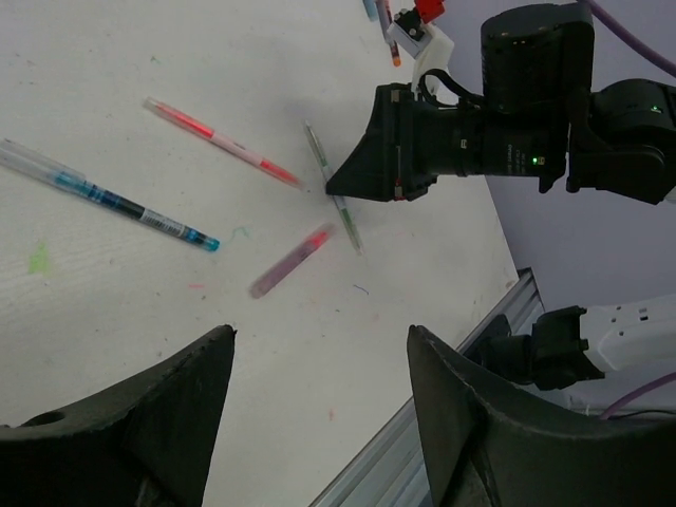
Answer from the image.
- camera-to-point at (538, 313) distance: 79.0 centimeters.
- camera-to-point at (142, 488) distance: 7.7 centimeters.
- camera-to-point at (440, 228) distance: 59.1 centimeters.
- camera-to-point at (21, 135) distance: 24.0 centimeters.
